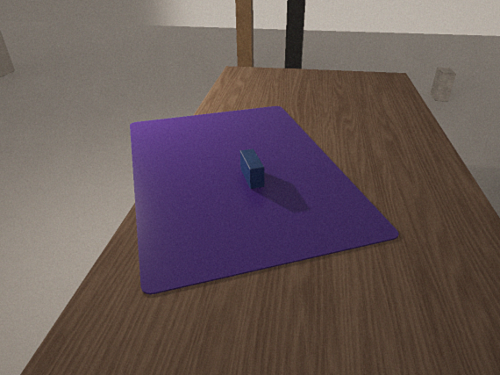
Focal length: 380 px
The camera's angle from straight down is 57°.
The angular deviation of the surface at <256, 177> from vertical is 0°.
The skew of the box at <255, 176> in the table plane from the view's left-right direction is 75°.
